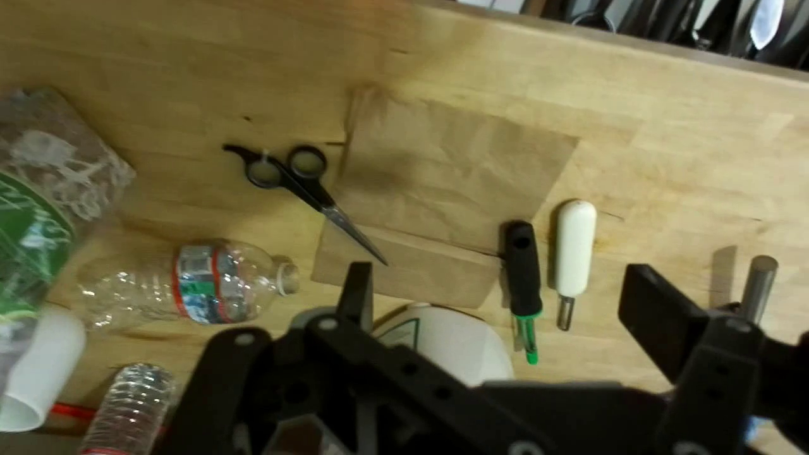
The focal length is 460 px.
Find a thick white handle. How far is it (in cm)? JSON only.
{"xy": [577, 213], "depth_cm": 36.9}
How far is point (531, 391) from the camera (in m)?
0.094
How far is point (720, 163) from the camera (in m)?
0.353
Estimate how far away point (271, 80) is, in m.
0.306
